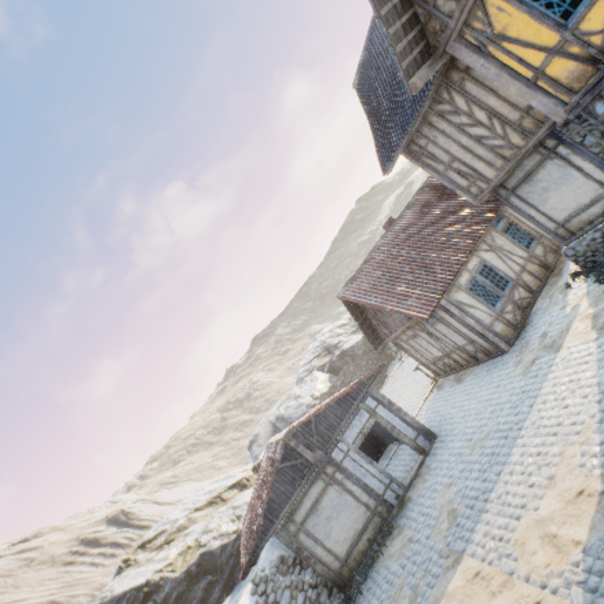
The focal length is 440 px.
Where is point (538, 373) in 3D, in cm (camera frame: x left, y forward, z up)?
(-663, 1219, -196)

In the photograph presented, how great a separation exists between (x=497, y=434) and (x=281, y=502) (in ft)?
23.7

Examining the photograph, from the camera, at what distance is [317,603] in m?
13.6

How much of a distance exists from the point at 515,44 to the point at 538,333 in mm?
8870

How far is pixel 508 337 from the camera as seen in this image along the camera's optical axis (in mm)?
15218

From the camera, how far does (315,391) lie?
123 ft

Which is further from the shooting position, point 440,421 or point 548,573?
point 440,421

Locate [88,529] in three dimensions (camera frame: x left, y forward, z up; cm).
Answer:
(2522, 5518, -2679)

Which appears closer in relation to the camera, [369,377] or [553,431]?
[553,431]

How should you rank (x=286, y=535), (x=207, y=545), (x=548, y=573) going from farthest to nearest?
(x=207, y=545) → (x=286, y=535) → (x=548, y=573)

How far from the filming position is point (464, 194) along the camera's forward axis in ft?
45.1

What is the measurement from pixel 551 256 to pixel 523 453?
30.1 ft

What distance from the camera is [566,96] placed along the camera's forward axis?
863 cm

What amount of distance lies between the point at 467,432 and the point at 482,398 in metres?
1.38

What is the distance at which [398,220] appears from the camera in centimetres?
1953

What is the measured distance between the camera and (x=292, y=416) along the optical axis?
36999mm

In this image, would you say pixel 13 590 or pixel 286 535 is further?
pixel 13 590

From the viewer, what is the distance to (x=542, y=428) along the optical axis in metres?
10.3

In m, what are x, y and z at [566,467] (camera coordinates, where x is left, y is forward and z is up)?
(-5.24, 8.71, -3.23)

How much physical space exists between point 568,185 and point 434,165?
383 centimetres

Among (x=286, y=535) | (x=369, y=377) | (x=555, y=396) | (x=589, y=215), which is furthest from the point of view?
(x=369, y=377)

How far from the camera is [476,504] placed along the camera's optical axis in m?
10.9

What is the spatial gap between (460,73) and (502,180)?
3894 millimetres
